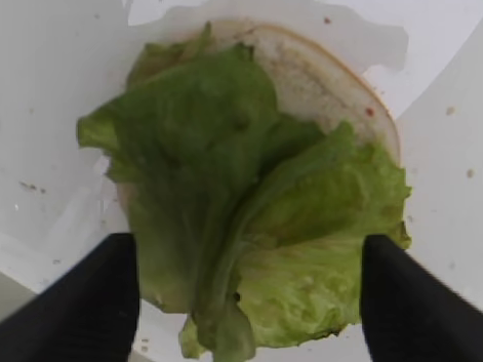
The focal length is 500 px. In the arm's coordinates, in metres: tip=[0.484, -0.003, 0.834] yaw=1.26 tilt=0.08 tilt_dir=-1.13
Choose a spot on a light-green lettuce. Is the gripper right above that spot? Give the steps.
Light-green lettuce: at (248, 213)
Going straight down, the gripper lands at: (253, 232)
Gap right in the image ≈ -0.001 m
Gap up in the image ≈ 0.006 m
Image right, in the arm's axes = (cos(yaw), sin(yaw)) = (cos(1.26), sin(1.26)) = (0.306, 0.952)
Image up, in the arm's axes = (-sin(yaw), cos(yaw)) = (-0.952, 0.306)
Move = gap right × image right + gap up × image up = -0.001 × (0.306, 0.952) + 0.006 × (-0.952, 0.306) = (-0.006, 0.001) m
Goal = tip + move = (0.484, -0.003) + (-0.006, 0.001) = (0.478, -0.002) m
Length of the move = √((-0.006)² + 0.001²) = 0.006 m
Lined up (within 0.02 m)? 0.006 < 0.02, so yes
